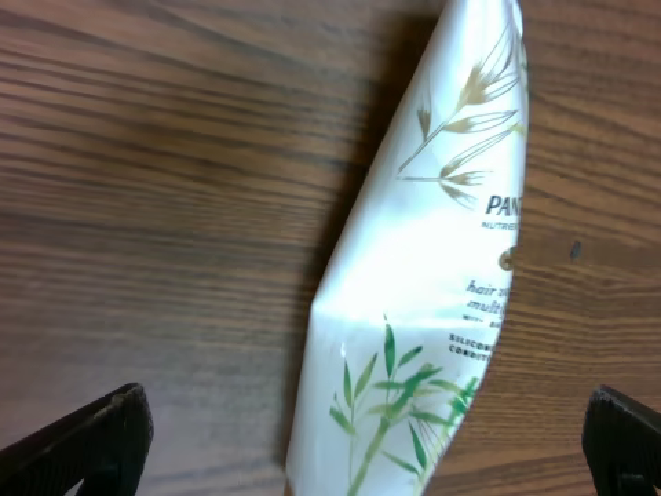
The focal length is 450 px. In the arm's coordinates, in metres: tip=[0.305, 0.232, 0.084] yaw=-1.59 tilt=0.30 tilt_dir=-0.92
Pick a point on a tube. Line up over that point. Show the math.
Tube: at (411, 301)
Spot straight below the gripper: (327, 315)
Offset right in the image: about 0.024 m
Offset up in the image: about 0.007 m
Image right, in the arm's axes = (cos(yaw), sin(yaw)) = (cos(-1.59), sin(-1.59)) = (-0.019, -1.000)
Image up, in the arm's axes = (-sin(yaw), cos(yaw)) = (1.000, -0.019)
Move = offset right * image right + offset up * image up = 0.024 * (-0.019, -1.000) + 0.007 * (1.000, -0.019) = (0.007, -0.024) m
New position = tip + move = (0.305, 0.232) + (0.007, -0.024) = (0.312, 0.208) m
Length of the move = sqrt(0.007^2 + (-0.024)^2) = 0.025 m
Lined up to begin with (within 0.02 m)? 0.025 >= 0.02, so no
